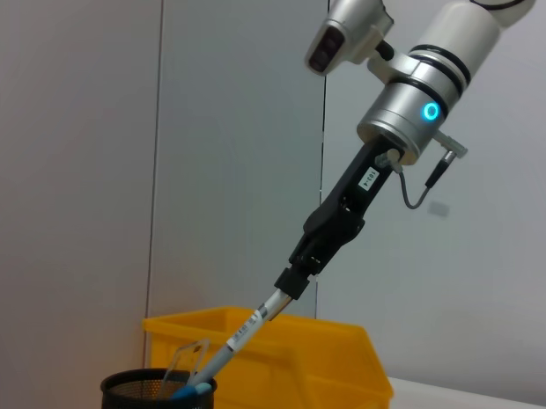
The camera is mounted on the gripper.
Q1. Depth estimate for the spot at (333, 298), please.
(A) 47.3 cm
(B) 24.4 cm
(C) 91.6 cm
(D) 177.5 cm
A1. (C)

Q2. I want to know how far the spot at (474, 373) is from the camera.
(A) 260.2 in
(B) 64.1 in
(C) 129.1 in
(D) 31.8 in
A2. (D)

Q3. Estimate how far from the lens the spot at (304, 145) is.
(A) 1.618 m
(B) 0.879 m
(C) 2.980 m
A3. (B)

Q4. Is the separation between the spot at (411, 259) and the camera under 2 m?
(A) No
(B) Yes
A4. (B)

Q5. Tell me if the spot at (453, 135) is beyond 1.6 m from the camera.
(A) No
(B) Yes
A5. (A)

